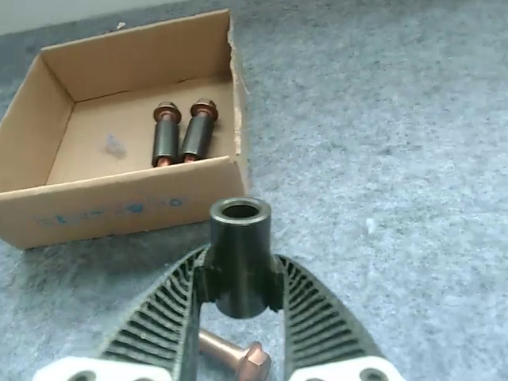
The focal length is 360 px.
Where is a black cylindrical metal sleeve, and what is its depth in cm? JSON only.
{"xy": [240, 247], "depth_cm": 10.0}
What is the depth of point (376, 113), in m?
0.250
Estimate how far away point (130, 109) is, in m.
0.296
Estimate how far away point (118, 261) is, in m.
0.215
